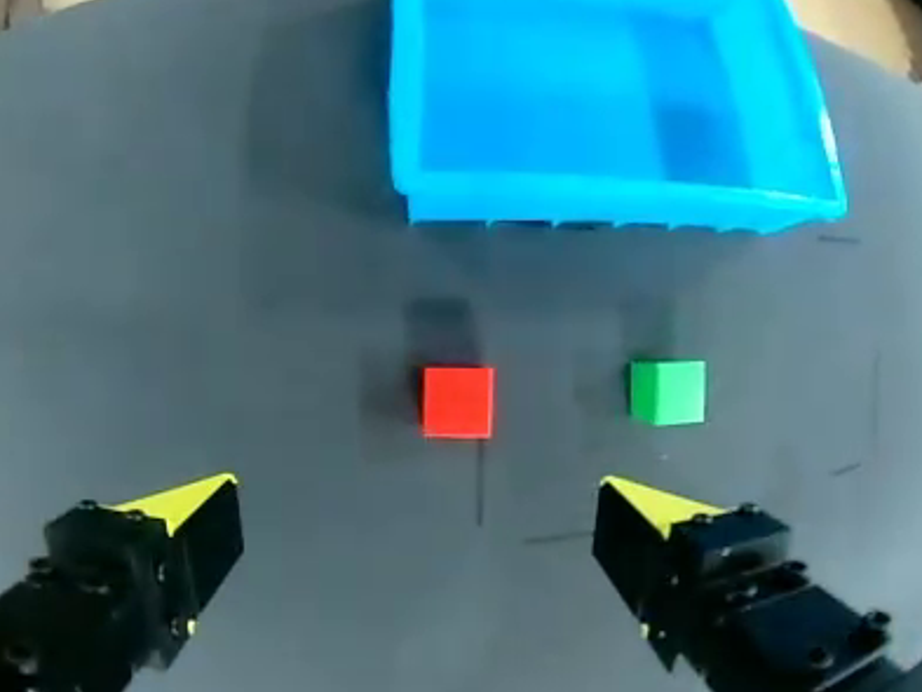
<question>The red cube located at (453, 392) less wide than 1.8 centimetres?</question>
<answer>no</answer>
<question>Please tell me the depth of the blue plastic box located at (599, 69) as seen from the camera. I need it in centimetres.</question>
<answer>24.9 centimetres</answer>
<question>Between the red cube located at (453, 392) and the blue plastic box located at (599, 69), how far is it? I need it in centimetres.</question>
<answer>20.0 centimetres</answer>
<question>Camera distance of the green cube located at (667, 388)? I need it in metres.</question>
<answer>0.207 metres</answer>
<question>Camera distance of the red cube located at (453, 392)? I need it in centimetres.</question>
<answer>20.7 centimetres</answer>
